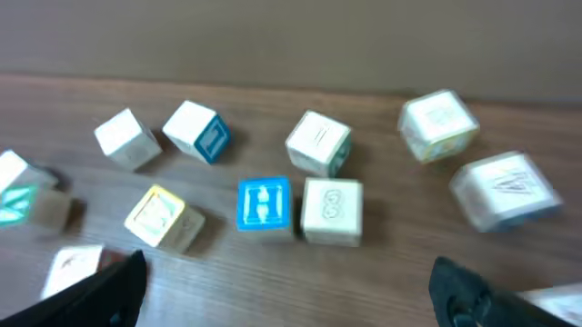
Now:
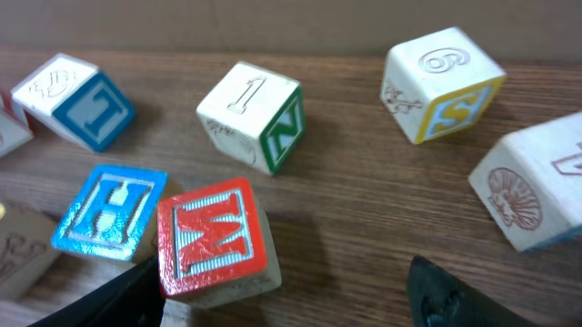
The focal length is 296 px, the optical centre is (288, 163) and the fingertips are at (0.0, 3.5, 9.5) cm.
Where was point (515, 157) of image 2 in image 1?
[474, 180]
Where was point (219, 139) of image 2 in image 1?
[297, 160]
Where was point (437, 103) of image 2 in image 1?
[437, 142]
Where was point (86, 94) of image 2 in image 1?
[209, 128]
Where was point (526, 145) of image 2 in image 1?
[481, 173]
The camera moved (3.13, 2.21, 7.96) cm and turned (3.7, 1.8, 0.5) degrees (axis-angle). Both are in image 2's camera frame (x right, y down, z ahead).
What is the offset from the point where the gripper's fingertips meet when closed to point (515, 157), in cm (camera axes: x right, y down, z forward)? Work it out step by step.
Same point in image 1: (474, 180)
Lens distortion: small
With the camera's turn undone = (474, 180) rotated by (-3.7, -1.8, -0.5) degrees = (462, 197)
Shift in x = 462 - 515 = -53 px
Pixels from centre = 462 - 288 = 174 px
Depth = (focal length * move right - pixels from centre * move ahead) / shift = (296 * 3.13 - 174 * 7.96) / (-53) = (926.48 - 1385.04) / (-53) = -458.56 / (-53) = 8.7 cm
Right of the camera = (x - centre x) * depth / focal length = (515 - 288) * 8.7 / 296 = 6.7 cm
Down from the camera = (y - centre y) * depth / focal length = (157 - 163) * 8.7 / 296 = -0.2 cm
Offset = (right, down, depth) - fingertips = (6.7, -0.2, 8.7) - (0.0, 3.5, 9.5) = (6.7, -3.7, -0.8) cm
Between the fingers? no
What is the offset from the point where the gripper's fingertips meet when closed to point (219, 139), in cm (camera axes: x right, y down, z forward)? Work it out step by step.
Same point in image 1: (297, 160)
Lens distortion: small
With the camera's turn undone = (297, 160) rotated by (-3.7, -1.8, -0.5) degrees = (288, 179)
Shift in x = 288 - 219 = 69 px
Pixels from centre = 288 - 288 = 0 px
Depth = (focal length * move right - pixels from centre * move ahead) / shift = (296 * 3.13 - 0 * 7.96) / 69 = (926.48 - 0) / 69 = 926.48 / 69 = 13.4 cm
Right of the camera = (x - centre x) * depth / focal length = (219 - 288) * 13.4 / 296 = -3.1 cm
Down from the camera = (y - centre y) * depth / focal length = (139 - 163) * 13.4 / 296 = -1.1 cm
Offset = (right, down, depth) - fingertips = (-3.1, -1.1, 13.4) - (0.0, 3.5, 9.5) = (-3.1, -4.6, 3.9) cm
Between the fingers? no
